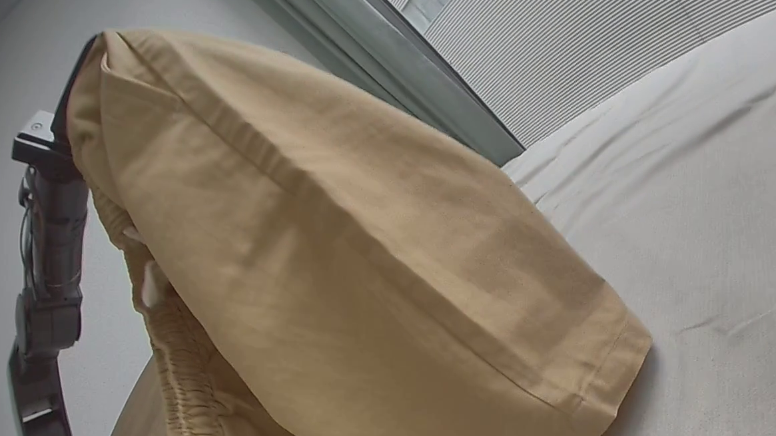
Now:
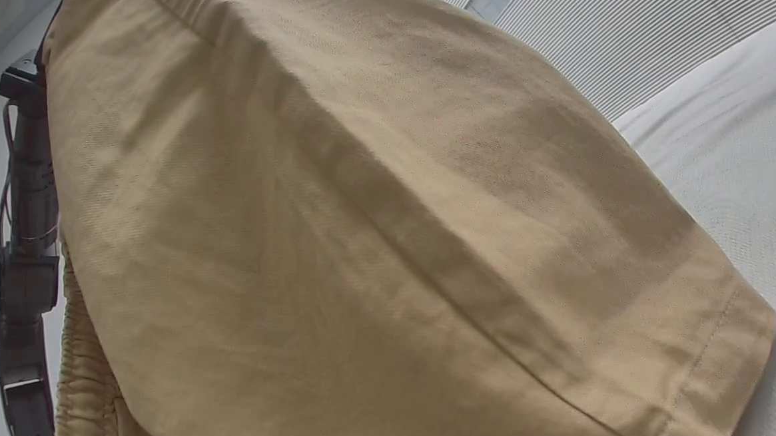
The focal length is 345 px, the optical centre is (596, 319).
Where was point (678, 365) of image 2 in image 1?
[588, 372]
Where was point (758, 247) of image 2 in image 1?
[653, 287]
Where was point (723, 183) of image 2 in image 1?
[640, 227]
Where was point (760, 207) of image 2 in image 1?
[660, 253]
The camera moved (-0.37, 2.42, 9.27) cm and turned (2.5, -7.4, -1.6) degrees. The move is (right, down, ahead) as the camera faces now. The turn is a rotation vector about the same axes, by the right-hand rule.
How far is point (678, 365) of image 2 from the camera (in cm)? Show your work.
Match in image 1: (588, 372)
Lens distortion: small
With the camera's turn undone = (588, 372) rotated by (-2.5, 7.4, 1.6) degrees = (631, 388)
Shift in x = 631 - 678 = -47 px
Pixels from centre = 631 - 596 = 35 px
Depth = (focal length * move right - pixels from centre * move ahead) / shift = (345 * (-0.37) - 35 * 9.27) / (-47) = (-127.65 - 324.45) / (-47) = -452.1 / (-47) = 9.6 cm
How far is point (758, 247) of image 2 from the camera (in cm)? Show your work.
Match in image 1: (653, 287)
Lens distortion: too large to triangulate
Depth by eye ≈ 16.3 cm
